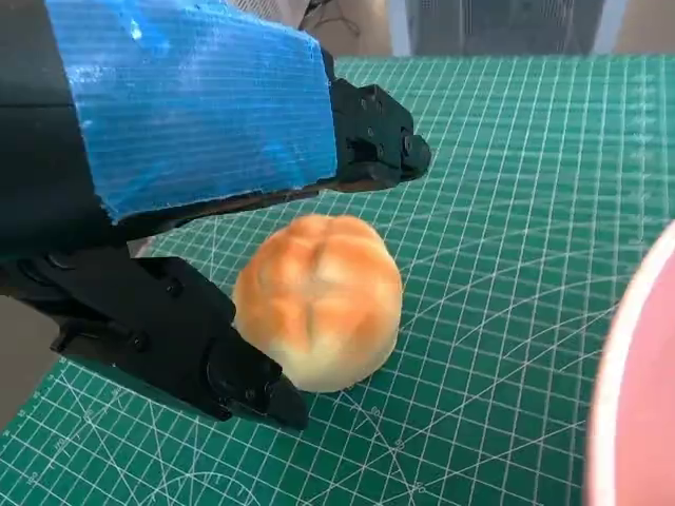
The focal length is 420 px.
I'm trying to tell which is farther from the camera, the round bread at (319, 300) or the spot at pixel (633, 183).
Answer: spot at pixel (633, 183)
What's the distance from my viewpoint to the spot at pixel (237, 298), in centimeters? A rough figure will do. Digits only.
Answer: 17
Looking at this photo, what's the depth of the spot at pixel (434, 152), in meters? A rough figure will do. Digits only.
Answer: 0.25
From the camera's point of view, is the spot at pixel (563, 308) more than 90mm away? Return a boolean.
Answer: true
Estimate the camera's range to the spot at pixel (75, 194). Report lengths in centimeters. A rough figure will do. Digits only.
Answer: 6
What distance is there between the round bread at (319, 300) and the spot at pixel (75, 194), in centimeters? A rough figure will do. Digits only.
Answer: 10
